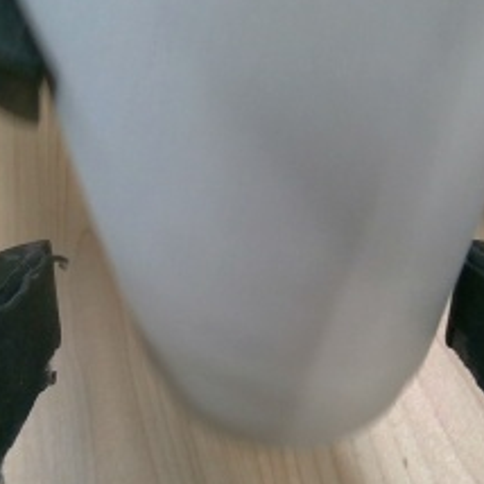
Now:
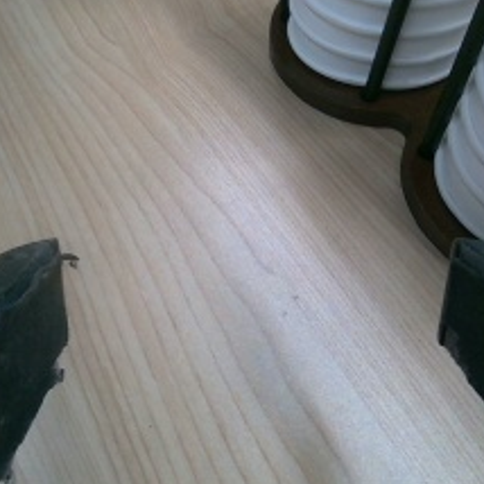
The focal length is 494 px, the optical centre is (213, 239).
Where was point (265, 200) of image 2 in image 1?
out of view
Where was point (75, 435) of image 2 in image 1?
out of view
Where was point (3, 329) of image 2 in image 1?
on the gripper
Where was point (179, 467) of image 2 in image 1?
out of view
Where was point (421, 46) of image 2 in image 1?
out of view
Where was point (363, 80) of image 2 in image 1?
out of view
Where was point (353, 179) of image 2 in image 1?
out of view
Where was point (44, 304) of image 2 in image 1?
on the gripper
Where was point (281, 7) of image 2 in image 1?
out of view
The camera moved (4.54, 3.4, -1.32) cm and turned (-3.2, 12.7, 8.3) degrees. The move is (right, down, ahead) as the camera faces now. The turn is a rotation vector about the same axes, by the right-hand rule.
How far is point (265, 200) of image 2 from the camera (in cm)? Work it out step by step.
Match in image 1: out of view, so can't triangulate
Depth by eye ≈ 20.9 cm
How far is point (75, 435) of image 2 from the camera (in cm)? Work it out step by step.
Match in image 1: out of view, so can't triangulate
Depth by eye ≈ 16.8 cm
